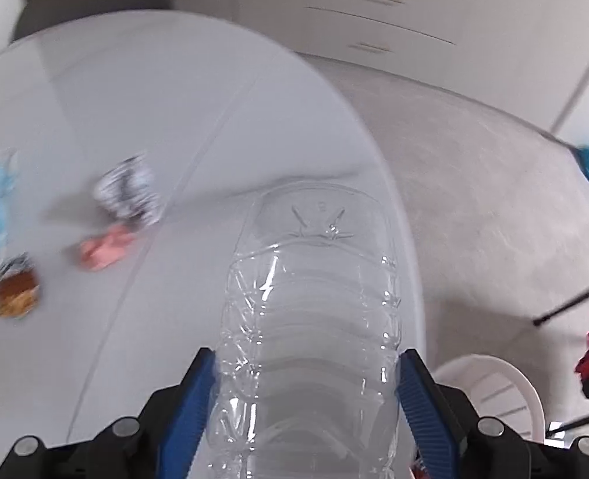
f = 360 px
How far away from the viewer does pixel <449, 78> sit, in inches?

66.5 inches

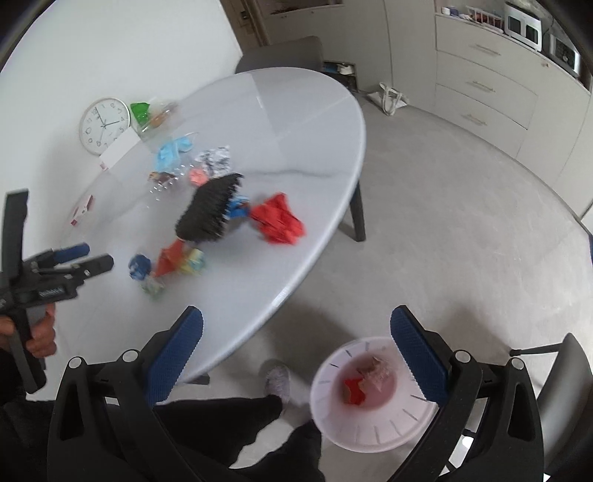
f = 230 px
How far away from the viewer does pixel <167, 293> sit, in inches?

11.6 inches

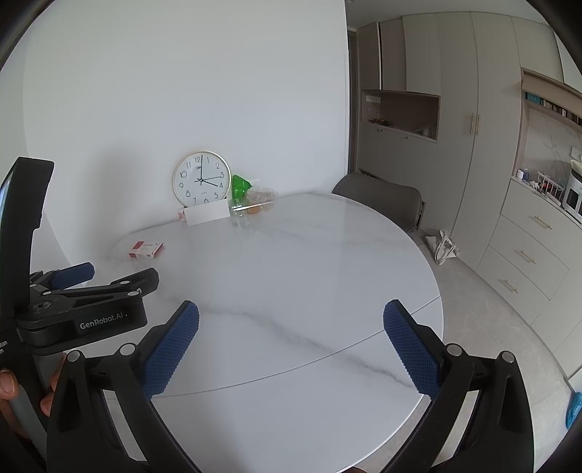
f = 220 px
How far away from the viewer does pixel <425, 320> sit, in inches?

18.1 inches

